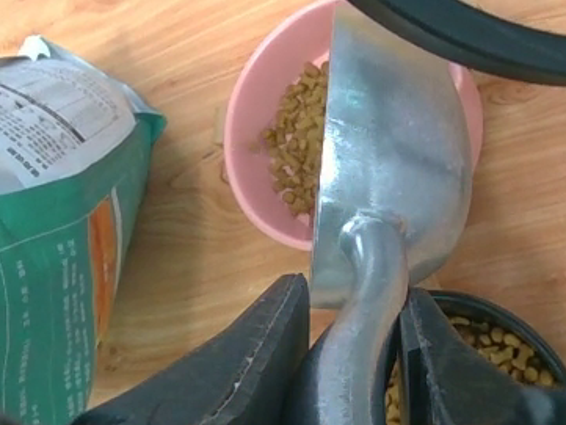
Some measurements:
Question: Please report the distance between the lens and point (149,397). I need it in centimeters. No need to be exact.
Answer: 9 centimeters.

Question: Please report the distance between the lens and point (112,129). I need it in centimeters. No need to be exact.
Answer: 36 centimeters.

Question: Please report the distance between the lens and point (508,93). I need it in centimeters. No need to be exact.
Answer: 32 centimeters.

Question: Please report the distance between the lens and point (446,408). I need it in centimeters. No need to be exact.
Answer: 8 centimeters.

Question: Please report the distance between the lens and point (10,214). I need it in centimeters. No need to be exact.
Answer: 26 centimeters.

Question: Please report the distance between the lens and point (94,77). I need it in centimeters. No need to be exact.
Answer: 42 centimeters.

